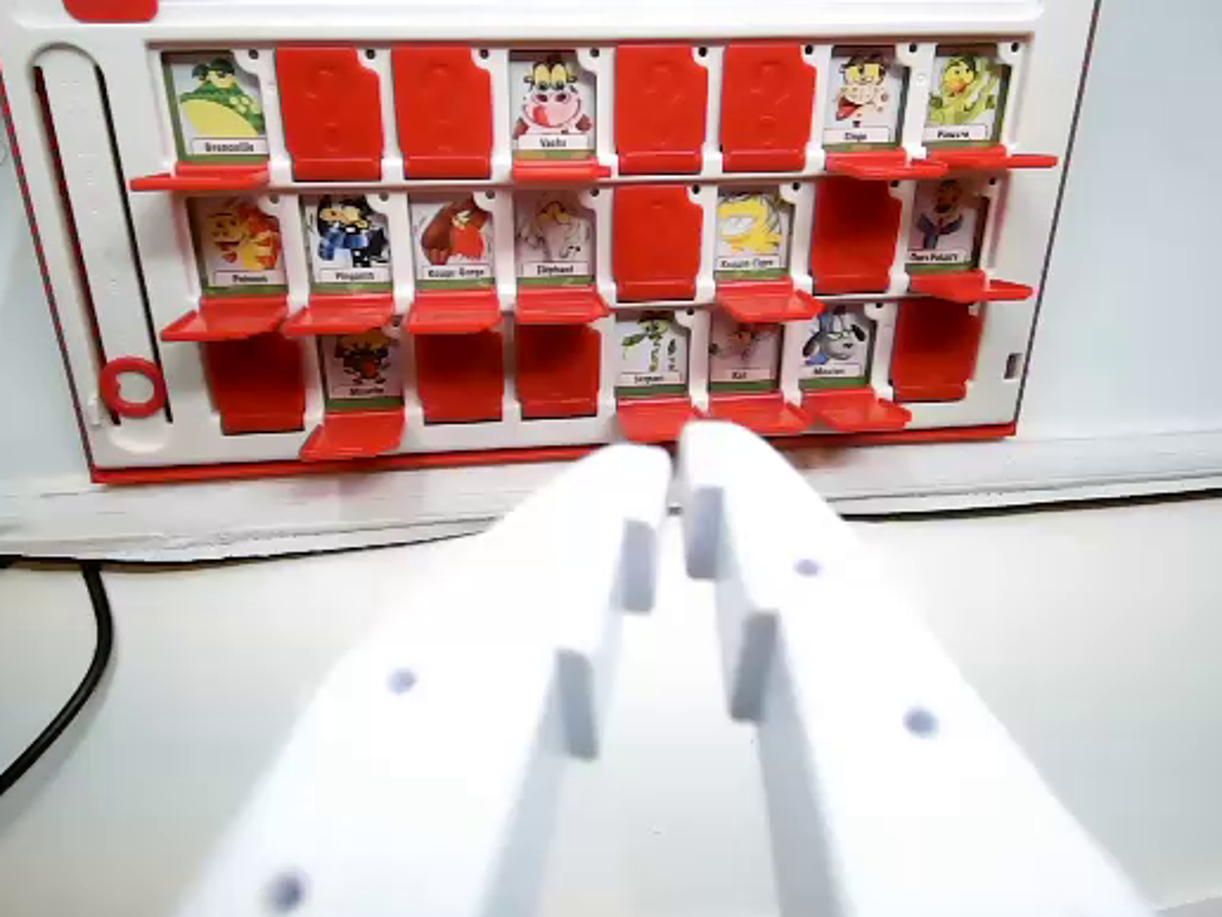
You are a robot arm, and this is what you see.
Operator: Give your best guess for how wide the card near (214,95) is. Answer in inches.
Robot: 1.0 inches
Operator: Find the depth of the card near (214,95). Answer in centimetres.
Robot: 23.0 centimetres
